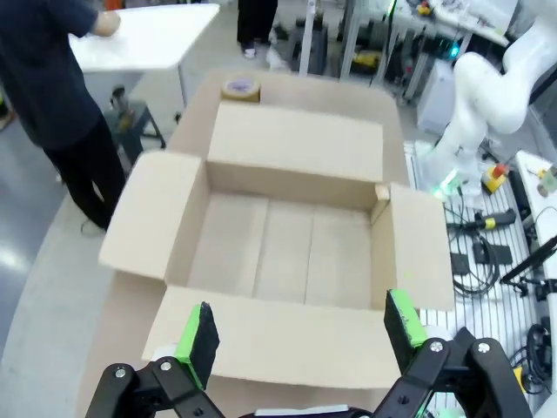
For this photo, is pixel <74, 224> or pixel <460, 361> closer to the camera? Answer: pixel <460, 361>
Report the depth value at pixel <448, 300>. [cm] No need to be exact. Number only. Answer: 46
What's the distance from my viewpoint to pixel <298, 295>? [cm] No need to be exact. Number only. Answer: 55
